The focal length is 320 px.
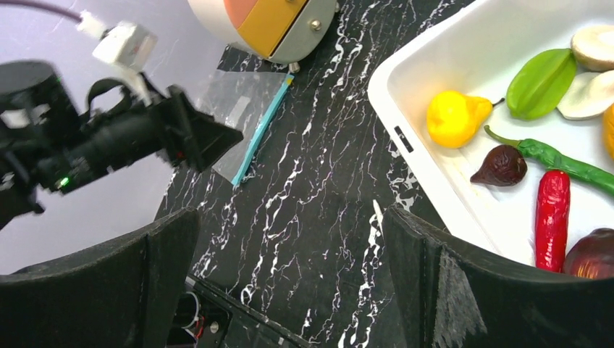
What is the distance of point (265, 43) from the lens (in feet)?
1.883

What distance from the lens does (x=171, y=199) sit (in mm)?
776

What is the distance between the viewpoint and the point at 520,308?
5.7 centimetres

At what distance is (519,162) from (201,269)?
0.577 metres

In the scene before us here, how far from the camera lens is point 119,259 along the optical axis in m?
0.084

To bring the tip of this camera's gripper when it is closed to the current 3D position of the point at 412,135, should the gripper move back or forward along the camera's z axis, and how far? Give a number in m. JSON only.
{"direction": "forward", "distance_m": 0.180}

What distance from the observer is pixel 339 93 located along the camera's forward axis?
23.47 inches

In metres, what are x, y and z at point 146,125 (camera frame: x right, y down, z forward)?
(-0.168, -0.055, 0.327)

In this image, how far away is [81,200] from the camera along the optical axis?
69.6 cm

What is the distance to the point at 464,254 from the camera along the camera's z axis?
86 mm

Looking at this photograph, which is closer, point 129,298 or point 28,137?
point 129,298

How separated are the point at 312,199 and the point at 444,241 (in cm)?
45.2

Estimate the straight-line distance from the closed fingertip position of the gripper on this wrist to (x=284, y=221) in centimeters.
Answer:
42.3

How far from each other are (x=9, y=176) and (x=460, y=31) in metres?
0.475

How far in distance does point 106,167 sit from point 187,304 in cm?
35.4

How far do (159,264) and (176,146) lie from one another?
0.273m

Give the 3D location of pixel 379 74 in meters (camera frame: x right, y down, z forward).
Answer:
(0.087, -0.124, 0.378)

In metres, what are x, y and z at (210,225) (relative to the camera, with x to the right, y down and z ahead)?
(-0.207, 0.103, 0.668)

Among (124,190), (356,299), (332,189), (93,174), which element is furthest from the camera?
(124,190)

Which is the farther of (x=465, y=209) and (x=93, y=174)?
(x=93, y=174)

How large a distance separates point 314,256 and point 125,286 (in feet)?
1.442

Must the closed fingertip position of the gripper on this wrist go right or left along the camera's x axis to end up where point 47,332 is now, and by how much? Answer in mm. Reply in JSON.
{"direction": "left", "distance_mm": 42}

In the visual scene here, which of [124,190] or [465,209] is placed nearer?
[465,209]

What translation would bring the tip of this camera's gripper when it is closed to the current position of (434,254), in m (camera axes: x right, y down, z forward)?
(0.046, 0.006, -0.056)

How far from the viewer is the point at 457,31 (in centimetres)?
35.8

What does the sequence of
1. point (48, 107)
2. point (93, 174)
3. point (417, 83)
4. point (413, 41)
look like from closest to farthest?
point (48, 107) < point (93, 174) < point (413, 41) < point (417, 83)

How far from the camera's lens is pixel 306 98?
637 millimetres
